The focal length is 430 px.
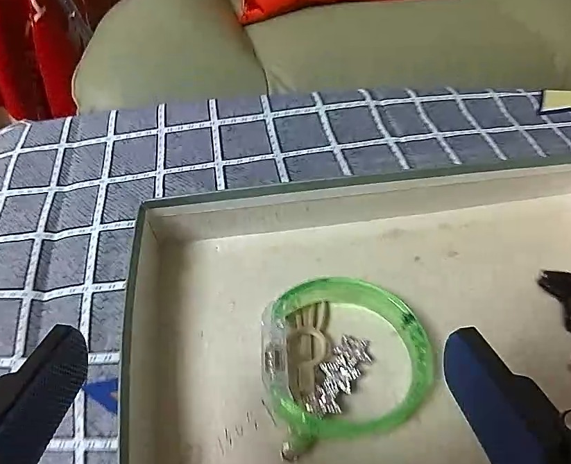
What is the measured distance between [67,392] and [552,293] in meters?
0.22

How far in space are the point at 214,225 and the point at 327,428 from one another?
117mm

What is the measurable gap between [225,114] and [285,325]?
0.596 ft

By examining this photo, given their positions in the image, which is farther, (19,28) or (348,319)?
(19,28)

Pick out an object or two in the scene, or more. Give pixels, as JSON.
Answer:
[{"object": "green bangle", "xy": [350, 360]}]

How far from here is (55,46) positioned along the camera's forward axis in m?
0.58

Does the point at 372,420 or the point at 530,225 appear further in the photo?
the point at 530,225

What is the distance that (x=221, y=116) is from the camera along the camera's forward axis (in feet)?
1.01

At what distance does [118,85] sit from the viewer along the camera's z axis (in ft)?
1.51

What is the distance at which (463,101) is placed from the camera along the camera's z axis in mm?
322

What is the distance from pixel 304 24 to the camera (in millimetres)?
618

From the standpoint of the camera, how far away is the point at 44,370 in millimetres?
85

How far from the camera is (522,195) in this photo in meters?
0.24

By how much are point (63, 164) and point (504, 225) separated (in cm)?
30.0

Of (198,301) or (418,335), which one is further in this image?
(198,301)

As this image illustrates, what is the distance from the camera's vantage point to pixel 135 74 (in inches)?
18.54

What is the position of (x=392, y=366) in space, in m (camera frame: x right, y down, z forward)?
(0.049, 0.061, 0.184)

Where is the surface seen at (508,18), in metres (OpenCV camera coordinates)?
(0.409, -0.377, 0.629)
